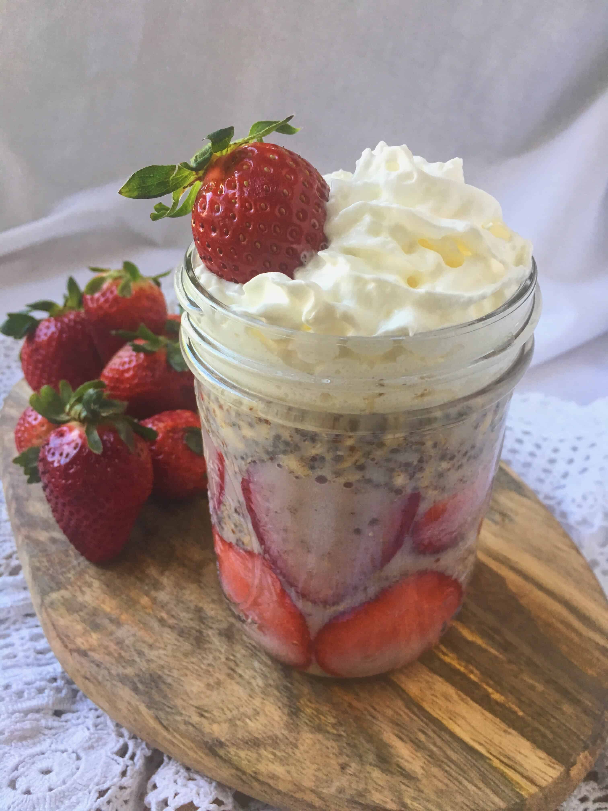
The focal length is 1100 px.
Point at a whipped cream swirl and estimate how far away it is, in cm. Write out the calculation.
Pixel: (394, 255)
Endpoints: (219, 299), (503, 224)
Apparent size = √((503 − 219)² + (299 − 224)²) = 294 px
Physical size ≈ 6.7 cm
Distance = focal length × physical size / apparent size = 1100 × 6.7 / 294 = 25.1 cm
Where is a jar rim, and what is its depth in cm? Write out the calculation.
Pixel: (362, 338)
Endpoints: (187, 299), (523, 302)
Apparent size = √((523 − 187)² + (302 − 299)²) = 336 px
Physical size ≈ 7.5 cm
Distance = focal length × physical size / apparent size = 1100 × 7.5 / 336 = 24.6 cm
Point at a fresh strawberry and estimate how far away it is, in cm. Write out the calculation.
Pixel: (243, 202)
Endpoints: (133, 174), (323, 226)
Apparent size = √((323 − 133)² + (226 − 174)²) = 197 px
Physical size ≈ 4.5 cm
Distance = focal length × physical size / apparent size = 1100 × 4.5 / 197 = 25.1 cm
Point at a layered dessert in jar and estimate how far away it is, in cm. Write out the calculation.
Pixel: (350, 388)
Endpoints: (342, 173), (358, 672)
Apparent size = √((358 − 342)² + (672 − 173)²) = 499 px
Physical size ≈ 11.6 cm
Distance = focal length × physical size / apparent size = 1100 × 11.6 / 499 = 25.6 cm
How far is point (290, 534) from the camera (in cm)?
27.1
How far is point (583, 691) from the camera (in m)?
0.298
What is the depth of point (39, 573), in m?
0.334
